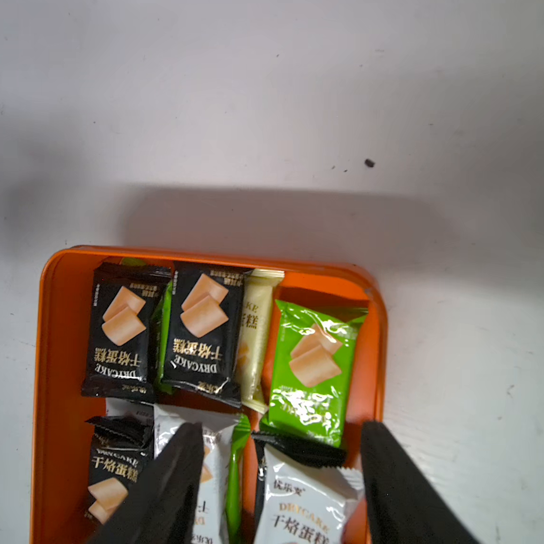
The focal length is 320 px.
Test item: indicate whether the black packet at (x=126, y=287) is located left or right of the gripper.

Left

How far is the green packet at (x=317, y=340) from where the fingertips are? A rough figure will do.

0.09 m

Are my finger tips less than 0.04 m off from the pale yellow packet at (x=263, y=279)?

Nope

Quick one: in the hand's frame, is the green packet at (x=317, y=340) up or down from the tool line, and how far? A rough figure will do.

0.03 m down

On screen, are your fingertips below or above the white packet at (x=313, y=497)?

Above

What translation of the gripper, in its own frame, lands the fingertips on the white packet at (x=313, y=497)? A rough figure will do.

0.02 m right; 0.09 m down; 0.03 m forward

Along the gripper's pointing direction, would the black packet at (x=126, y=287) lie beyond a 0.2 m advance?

Nope

